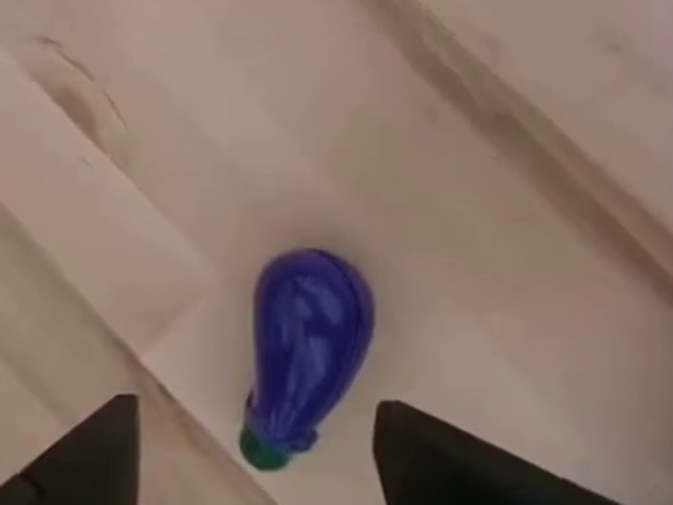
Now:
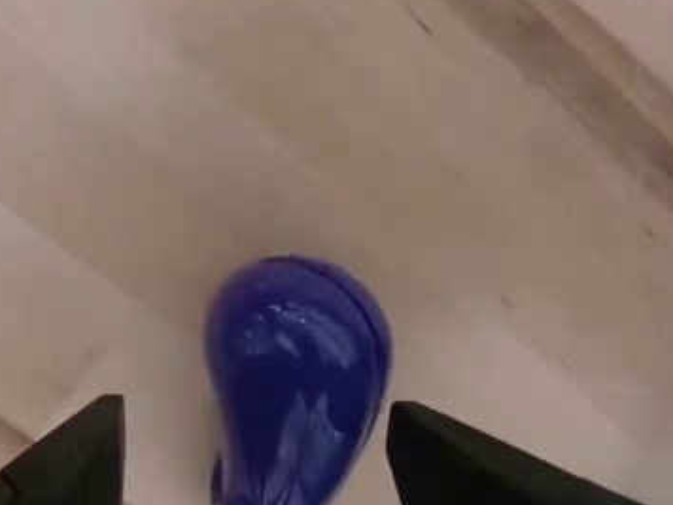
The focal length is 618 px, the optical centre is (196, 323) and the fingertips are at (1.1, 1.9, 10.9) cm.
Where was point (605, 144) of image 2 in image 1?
[554, 205]
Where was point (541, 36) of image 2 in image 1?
[507, 125]
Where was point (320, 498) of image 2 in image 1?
[312, 413]
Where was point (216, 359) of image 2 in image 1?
[258, 317]
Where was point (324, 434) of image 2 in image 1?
[314, 373]
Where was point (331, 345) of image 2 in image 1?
[332, 316]
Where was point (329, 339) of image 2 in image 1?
[331, 312]
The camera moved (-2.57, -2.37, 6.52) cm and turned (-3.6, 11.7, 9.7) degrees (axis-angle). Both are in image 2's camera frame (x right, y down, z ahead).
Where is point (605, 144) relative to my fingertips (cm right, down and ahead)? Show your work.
Same point in image 1: (554, 205)
Lens distortion: small
Corrected for the turn = (554, 205) rotated by (3.6, -11.7, -9.7) degrees = (381, 132)
Shift in x = 381 - 605 = -224 px
Pixels from centre = 381 - 196 = 185 px
Depth = (focal length * move right - pixels from centre * move ahead) / shift = (618 * (-2.57) - 185 * 6.52) / (-224) = (-1588.26 - 1206.2) / (-224) = -2794.46 / (-224) = 12.5 cm
Right of the camera ≈ 8.4 cm
Down from the camera ≈ -3.7 cm
From the fingertips = (right, down, depth) - fingertips = (8.4, -3.7, 12.5) - (1.1, 1.9, 10.9) = (7.3, -5.6, 1.6) cm
If I closed now, would that point be between the fingertips? no
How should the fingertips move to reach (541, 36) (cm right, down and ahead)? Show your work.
Same point in image 1: (507, 125)
Lens distortion: small
Corrected for the turn = (507, 125) rotated by (3.6, -11.7, -9.7) degrees = (330, 60)
Shift in x = 330 - 541 = -211 px
Pixels from centre = 330 - 196 = 134 px
Depth = (focal length * move right - pixels from centre * move ahead) / shift = (618 * (-2.57) - 134 * 6.52) / (-211) = (-1588.26 - 873.68) / (-211) = -2461.94 / (-211) = 11.7 cm
Right of the camera = (x - centre x) * depth / focal length = (541 - 196) * 11.7 / 618 = 6.5 cm
Down from the camera = (y - centre y) * depth / focal length = (36 - 323) * 11.7 / 618 = -5.4 cm
From the fingertips = (right, down, depth) - fingertips = (6.5, -5.4, 11.7) - (1.1, 1.9, 10.9) = (5.4, -7.3, 0.8) cm
If I closed now, would that point be between the fingertips? no
